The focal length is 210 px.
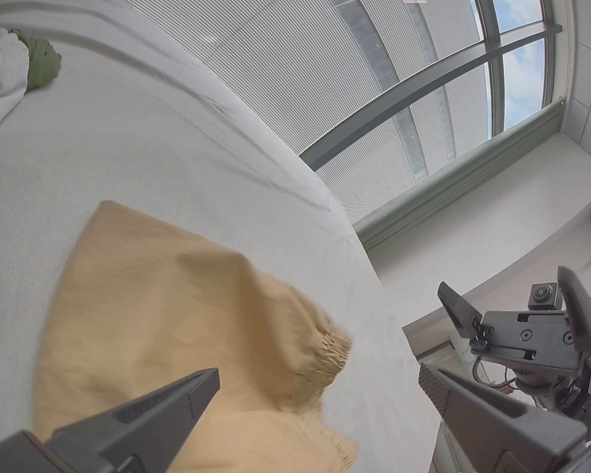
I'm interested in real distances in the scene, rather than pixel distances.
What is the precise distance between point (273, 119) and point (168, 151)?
1.011 m

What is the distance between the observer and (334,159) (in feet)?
4.335

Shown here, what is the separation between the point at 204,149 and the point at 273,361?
0.355 meters

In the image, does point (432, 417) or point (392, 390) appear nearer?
point (392, 390)

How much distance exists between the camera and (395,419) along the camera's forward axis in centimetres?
31.8

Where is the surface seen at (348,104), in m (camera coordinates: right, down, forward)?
(0.299, -0.800, 1.165)

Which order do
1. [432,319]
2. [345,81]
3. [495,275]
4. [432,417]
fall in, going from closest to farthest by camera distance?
[432,417]
[345,81]
[495,275]
[432,319]

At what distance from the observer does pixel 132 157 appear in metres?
0.213

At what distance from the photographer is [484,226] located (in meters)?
1.431

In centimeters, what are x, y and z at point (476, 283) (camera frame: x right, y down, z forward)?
(146.4, 34.4, 134.9)

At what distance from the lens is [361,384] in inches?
12.07

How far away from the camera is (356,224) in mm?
1728

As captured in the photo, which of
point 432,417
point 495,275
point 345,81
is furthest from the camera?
point 495,275

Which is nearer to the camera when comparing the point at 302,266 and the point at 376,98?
the point at 302,266

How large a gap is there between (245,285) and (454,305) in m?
0.192

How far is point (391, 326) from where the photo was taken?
0.704 metres

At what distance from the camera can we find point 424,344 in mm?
1864

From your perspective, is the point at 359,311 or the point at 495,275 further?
the point at 495,275

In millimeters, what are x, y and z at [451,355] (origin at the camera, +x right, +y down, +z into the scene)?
(1559, 1167, 1610)

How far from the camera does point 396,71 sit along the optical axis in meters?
1.038

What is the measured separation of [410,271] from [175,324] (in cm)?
191.5

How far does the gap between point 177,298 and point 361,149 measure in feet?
4.554

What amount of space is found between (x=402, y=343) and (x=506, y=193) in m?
1.809
